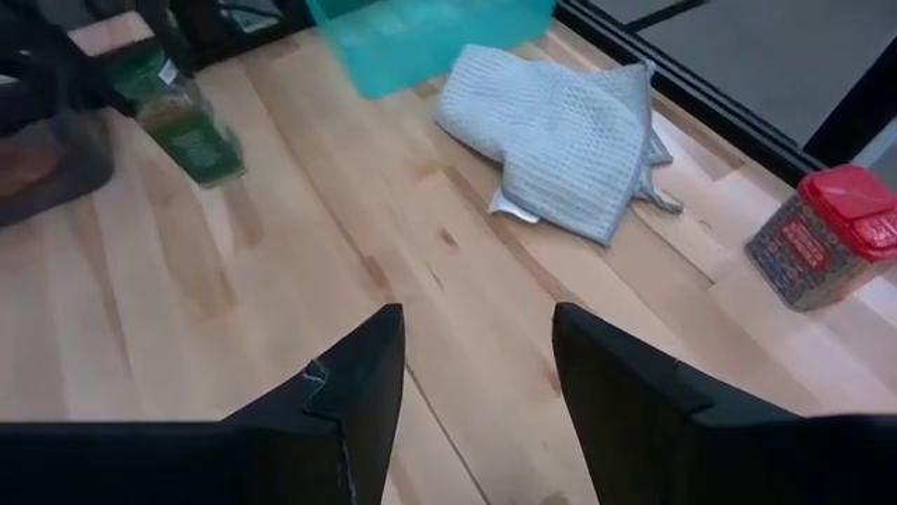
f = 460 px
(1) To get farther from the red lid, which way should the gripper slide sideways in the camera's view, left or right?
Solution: left
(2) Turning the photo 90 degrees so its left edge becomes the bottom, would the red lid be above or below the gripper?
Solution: above
